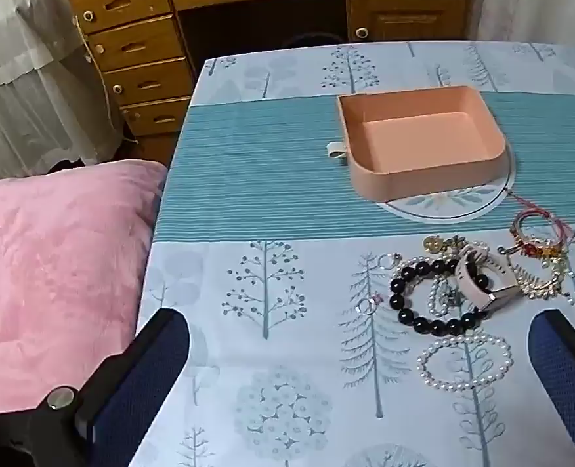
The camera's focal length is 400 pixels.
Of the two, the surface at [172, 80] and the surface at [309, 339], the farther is the surface at [172, 80].
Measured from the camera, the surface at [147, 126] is 141 cm away.
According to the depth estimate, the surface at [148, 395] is 9 cm from the camera.
